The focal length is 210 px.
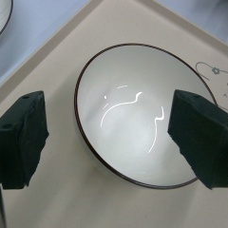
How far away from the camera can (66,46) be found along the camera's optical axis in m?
0.23

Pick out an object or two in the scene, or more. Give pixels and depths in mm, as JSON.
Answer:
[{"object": "bowl", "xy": [134, 119], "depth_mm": 221}]

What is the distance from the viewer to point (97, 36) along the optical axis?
10.03 inches

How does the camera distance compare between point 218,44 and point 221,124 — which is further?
point 218,44

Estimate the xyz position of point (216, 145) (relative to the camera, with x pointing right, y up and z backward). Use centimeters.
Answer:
(3.9, -1.2, -8.4)

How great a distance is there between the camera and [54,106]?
20.2 centimetres

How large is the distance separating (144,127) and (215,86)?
4.89 inches

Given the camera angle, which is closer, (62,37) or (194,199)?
(194,199)

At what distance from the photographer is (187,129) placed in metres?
0.10

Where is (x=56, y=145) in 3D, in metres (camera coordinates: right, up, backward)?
(-0.054, -0.030, -0.188)

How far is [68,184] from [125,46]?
0.421 feet

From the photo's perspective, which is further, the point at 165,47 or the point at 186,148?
the point at 165,47

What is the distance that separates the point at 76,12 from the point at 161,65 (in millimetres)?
128

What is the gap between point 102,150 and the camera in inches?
7.86

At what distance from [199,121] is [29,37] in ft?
0.69

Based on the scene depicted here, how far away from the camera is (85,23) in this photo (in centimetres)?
25.7

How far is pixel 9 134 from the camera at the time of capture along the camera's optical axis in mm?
68

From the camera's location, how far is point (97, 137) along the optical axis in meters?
0.20
